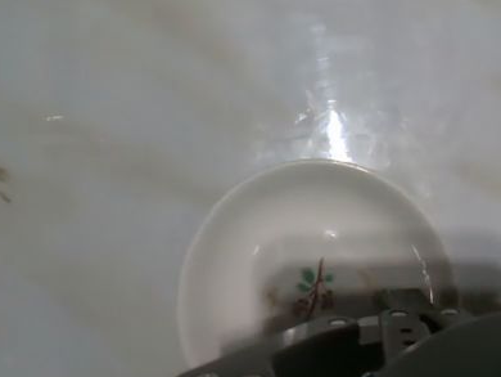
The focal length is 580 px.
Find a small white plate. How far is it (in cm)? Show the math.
Location: (316, 237)
Opposite edges: (179, 282), (421, 212)
Apparent span = √((421 - 179)² + (282 - 212)²) = 252 px
Actual span ≈ 9.8 cm
Distance from the camera = focal length · actual span / apparent span = 580 · 9.8 / 252 = 22.6 cm
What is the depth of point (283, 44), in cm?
23.7
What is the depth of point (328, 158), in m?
0.232
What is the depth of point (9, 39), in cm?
23.9
